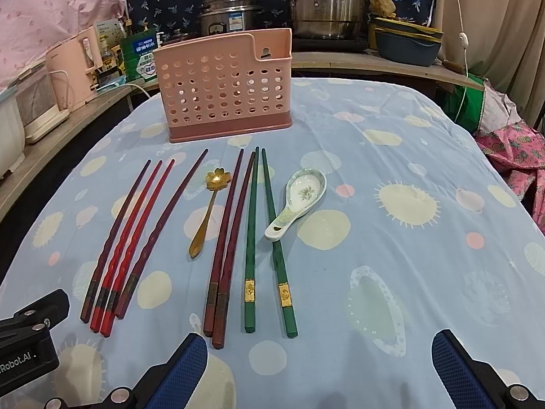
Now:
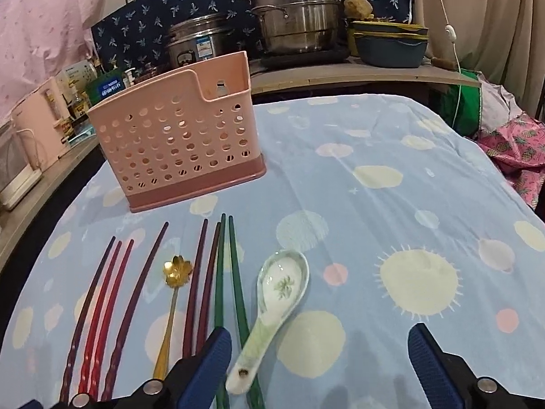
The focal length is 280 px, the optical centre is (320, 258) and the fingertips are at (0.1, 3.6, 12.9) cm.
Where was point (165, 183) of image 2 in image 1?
[208, 120]
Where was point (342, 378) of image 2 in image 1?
[346, 252]
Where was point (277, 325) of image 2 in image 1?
[300, 213]
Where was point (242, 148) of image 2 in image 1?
[278, 102]
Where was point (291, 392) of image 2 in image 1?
[307, 257]
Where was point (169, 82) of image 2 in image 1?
[230, 40]
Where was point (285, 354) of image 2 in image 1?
[304, 234]
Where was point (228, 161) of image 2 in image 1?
[264, 110]
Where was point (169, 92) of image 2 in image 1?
[228, 47]
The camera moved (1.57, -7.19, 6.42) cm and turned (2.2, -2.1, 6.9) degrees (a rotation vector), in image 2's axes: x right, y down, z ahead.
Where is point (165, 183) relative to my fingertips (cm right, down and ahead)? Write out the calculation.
Match in image 1: (208, 120)
Lens distortion: large, but it mostly cancels out here
Corrected for the turn = (208, 120) rotated by (-2.2, 2.1, -6.9) degrees = (207, 148)
Disparity in x = 207 - 165 = 42 px
Pixels from centre = 207 - 320 = -113 px
Depth = (focal length · move right - pixels from centre · move ahead) / disparity = (280 · 1.57 - (-113) · 6.42) / 42 = (439.6 - (-725.46)) / 42 = 1165.06 / 42 = 27.7 cm
Right of the camera ≈ -17.9 cm
Down from the camera ≈ -8.5 cm
From the fingertips = (right, down, depth) - fingertips = (-17.9, -8.5, 27.7) - (0.1, 3.6, 12.9) = (-18.0, -12.1, 14.8) cm
Would the fingertips close on that exact spot? no
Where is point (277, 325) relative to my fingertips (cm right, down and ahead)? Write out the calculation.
Match in image 1: (300, 213)
Lens distortion: small
Corrected for the turn = (300, 213) rotated by (-2.2, 2.1, -6.9) degrees = (306, 226)
Disparity in y = 226 - 325 = -99 px
Pixels from centre = 226 - 258 = -32 px
Depth = (focal length · move down - pixels from centre · move ahead) / disparity = (280 · (-7.19) - (-32) · 6.42) / (-99) = (-2013.2 - (-205.44)) / (-99) = -1807.76 / (-99) = 18.3 cm
Right of the camera ≈ -2.9 cm
Down from the camera ≈ 4.5 cm
From the fingertips = (right, down, depth) - fingertips = (-2.9, 4.5, 18.3) - (0.1, 3.6, 12.9) = (-3.0, 0.9, 5.4) cm
Would the fingertips close on that exact spot? no
